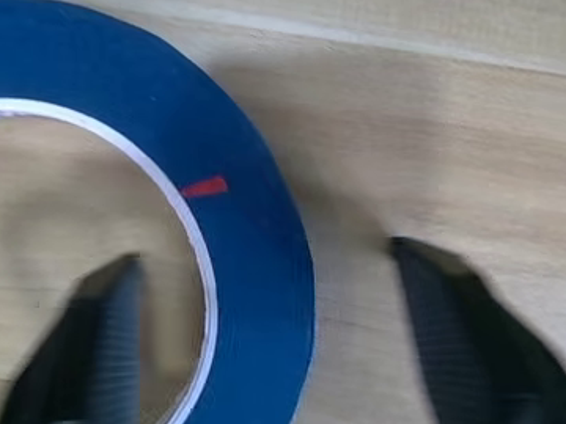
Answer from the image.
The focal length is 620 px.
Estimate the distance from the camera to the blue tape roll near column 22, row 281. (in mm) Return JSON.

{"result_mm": 150}

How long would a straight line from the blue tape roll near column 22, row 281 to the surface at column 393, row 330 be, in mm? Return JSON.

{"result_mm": 94}

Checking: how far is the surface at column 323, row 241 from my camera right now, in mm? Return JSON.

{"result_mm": 153}

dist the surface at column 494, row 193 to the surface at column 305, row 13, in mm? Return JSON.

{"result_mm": 63}

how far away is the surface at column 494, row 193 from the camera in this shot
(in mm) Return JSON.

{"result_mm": 155}

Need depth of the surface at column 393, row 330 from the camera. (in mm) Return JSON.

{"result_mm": 156}

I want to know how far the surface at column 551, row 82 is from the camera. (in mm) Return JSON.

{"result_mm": 153}

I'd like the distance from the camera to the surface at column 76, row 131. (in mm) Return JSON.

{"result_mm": 146}

